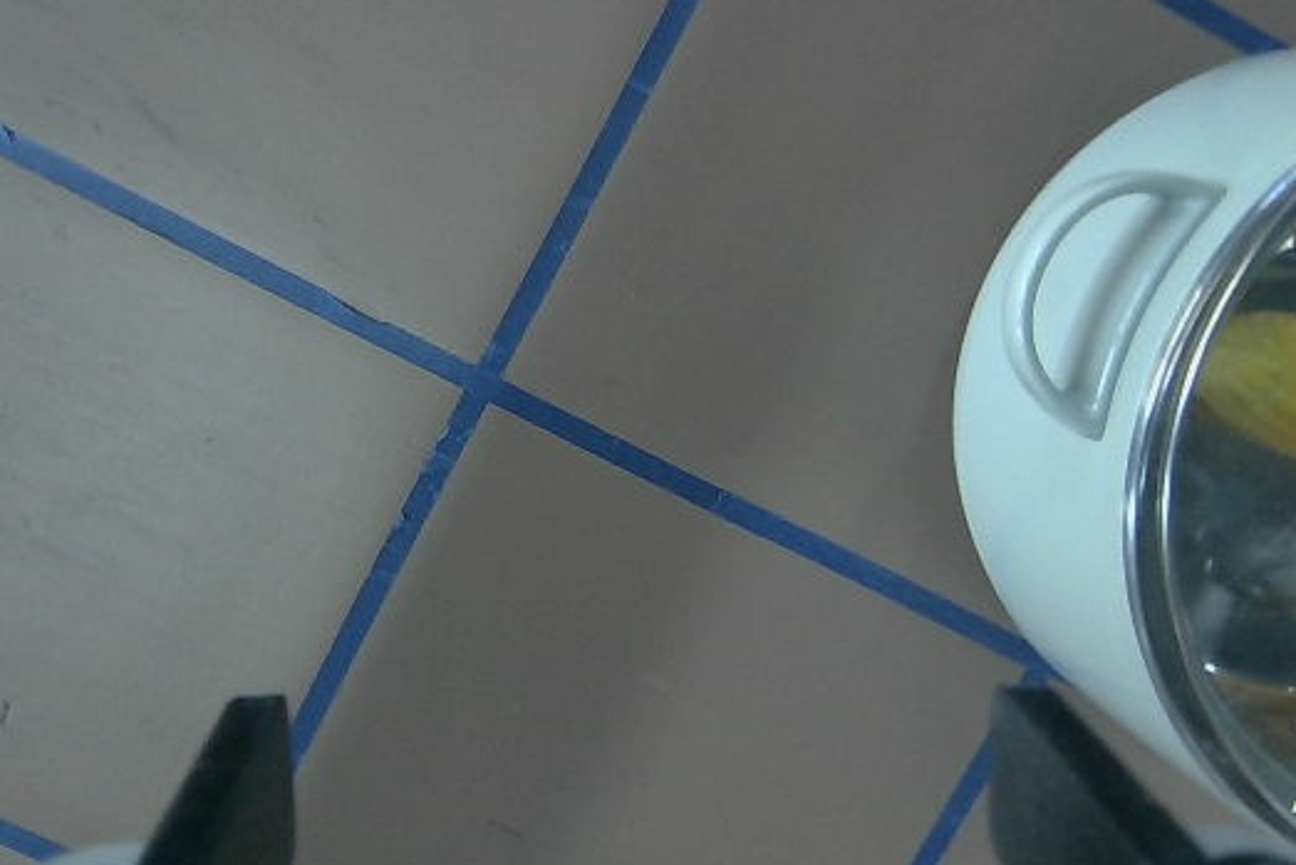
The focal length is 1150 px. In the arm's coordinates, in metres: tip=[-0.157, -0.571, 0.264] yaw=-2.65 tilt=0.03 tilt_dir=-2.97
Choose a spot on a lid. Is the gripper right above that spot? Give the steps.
Lid: pixel (1260, 452)
Spot straight below the gripper: (559, 382)
Error right in the image ≈ 0.230 m
Error up in the image ≈ -0.018 m
Image right, in the arm's axes = (cos(yaw), sin(yaw)) = (cos(-2.65), sin(-2.65)) = (-0.882, -0.472)
Image up, in the arm's axes = (-sin(yaw), cos(yaw)) = (0.472, -0.882)
Move = error right × image right + error up × image up = 0.230 × (-0.882, -0.472) + (-0.018) × (0.472, -0.882) = (-0.211, -0.093) m
Target = tip + move = (-0.157, -0.571) + (-0.211, -0.093) = (-0.368, -0.664) m
Length of the move = √((-0.211)² + (-0.093)²) = 0.231 m
Lined up (within 0.02 m)? 0.231 ≥ 0.02, so no
